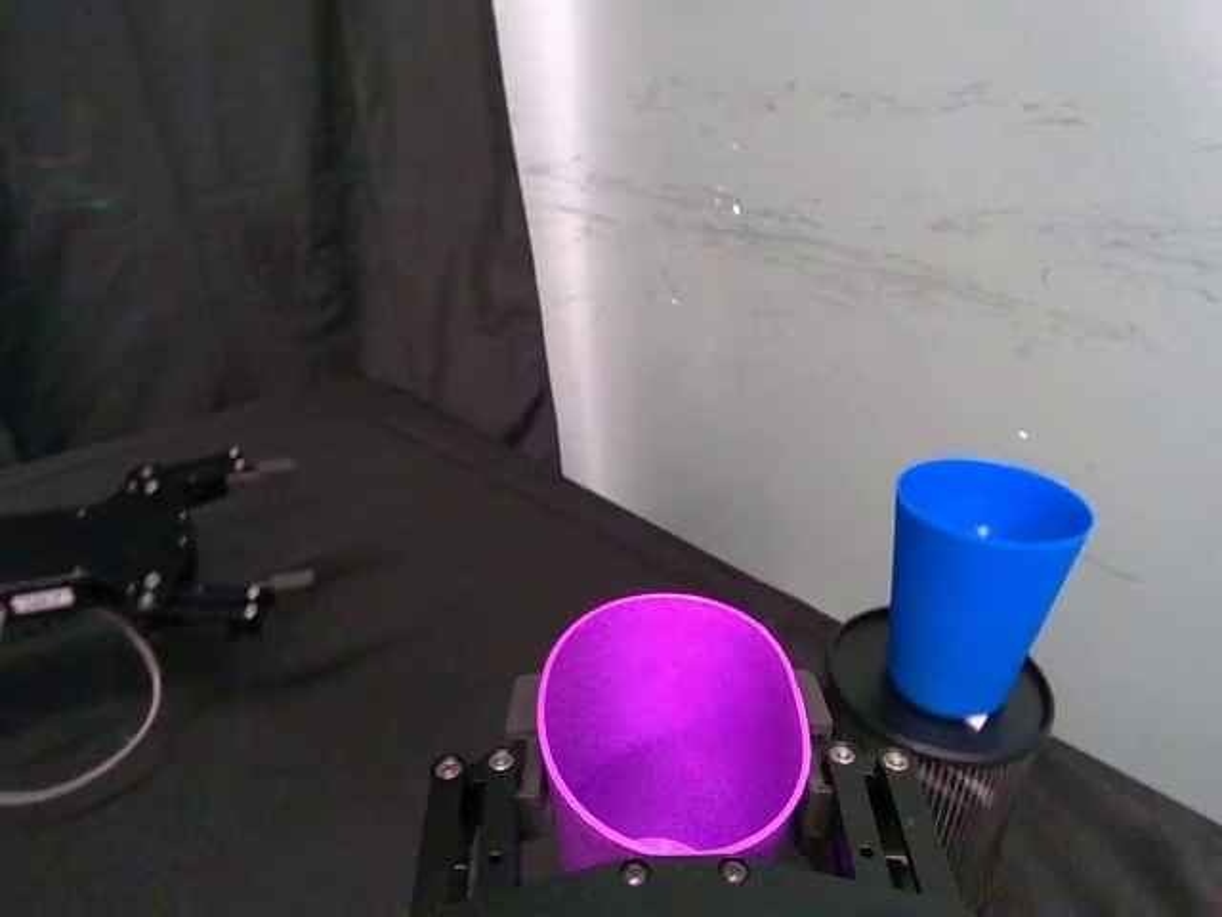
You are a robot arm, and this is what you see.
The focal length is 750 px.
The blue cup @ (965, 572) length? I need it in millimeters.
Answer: 95 millimeters
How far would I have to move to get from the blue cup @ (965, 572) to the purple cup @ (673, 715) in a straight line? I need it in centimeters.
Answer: 12.2 centimeters
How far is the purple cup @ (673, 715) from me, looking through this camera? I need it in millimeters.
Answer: 172 millimeters
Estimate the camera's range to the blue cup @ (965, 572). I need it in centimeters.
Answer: 24.0 centimeters
